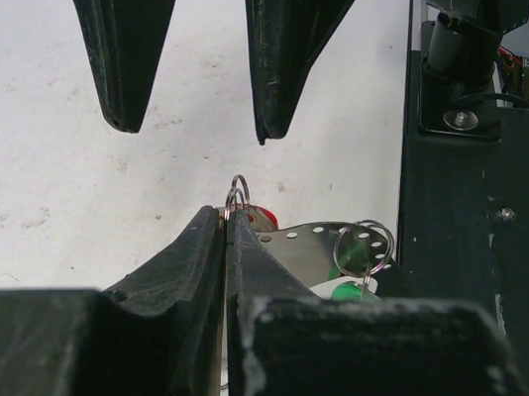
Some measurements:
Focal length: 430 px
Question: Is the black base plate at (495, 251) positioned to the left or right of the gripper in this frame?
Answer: right

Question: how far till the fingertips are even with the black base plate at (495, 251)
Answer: ~7.1 cm

